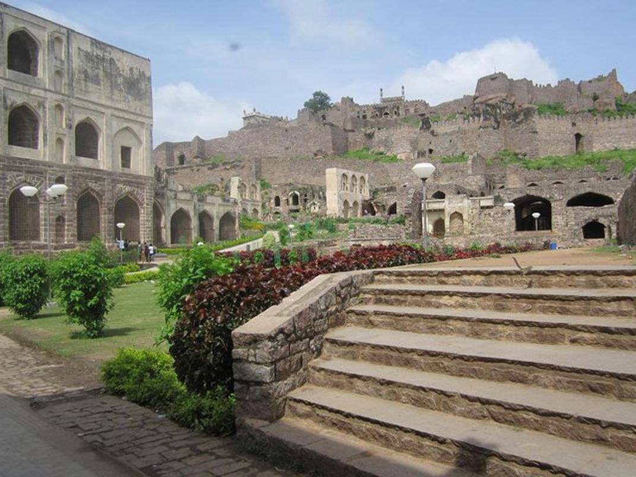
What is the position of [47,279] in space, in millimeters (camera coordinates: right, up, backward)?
(-6899, -1041, -14591)

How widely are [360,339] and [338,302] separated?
81 cm

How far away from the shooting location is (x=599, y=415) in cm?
348

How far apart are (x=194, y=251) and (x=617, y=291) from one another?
4781 millimetres

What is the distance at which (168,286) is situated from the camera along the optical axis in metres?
7.24

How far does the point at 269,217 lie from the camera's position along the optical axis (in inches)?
2041

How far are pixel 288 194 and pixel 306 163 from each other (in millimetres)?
10669

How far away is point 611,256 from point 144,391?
9.29m

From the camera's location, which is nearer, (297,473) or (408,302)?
(297,473)

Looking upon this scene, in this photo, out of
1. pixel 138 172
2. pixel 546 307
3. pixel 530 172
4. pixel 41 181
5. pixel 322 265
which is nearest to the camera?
pixel 546 307

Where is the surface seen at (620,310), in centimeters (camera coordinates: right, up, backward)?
(255, -61, -474)

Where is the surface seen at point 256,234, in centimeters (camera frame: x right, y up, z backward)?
(-461, 34, -4274)

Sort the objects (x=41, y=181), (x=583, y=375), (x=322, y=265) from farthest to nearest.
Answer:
(x=41, y=181) → (x=322, y=265) → (x=583, y=375)

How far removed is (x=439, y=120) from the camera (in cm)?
6826

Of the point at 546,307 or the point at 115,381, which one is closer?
the point at 546,307

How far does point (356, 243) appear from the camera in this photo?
78.2ft

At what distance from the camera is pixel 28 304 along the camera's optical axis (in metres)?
14.0

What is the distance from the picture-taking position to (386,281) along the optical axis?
23.4ft

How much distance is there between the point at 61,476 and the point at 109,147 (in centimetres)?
3132

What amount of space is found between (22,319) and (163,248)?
72.6 ft

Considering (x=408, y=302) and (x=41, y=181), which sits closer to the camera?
(x=408, y=302)

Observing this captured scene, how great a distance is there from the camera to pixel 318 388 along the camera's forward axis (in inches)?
203

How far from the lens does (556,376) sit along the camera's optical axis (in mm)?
4022
